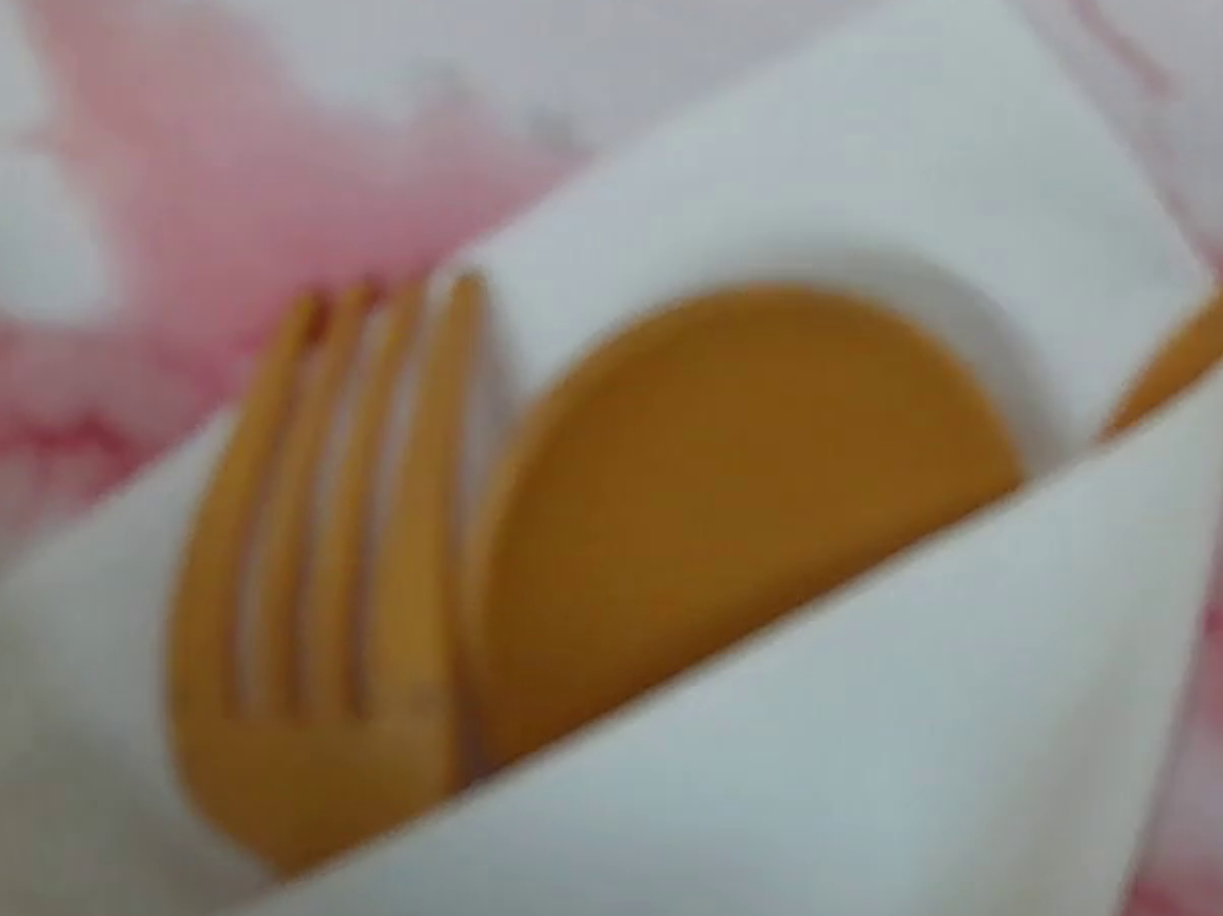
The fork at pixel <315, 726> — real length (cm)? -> 4.7
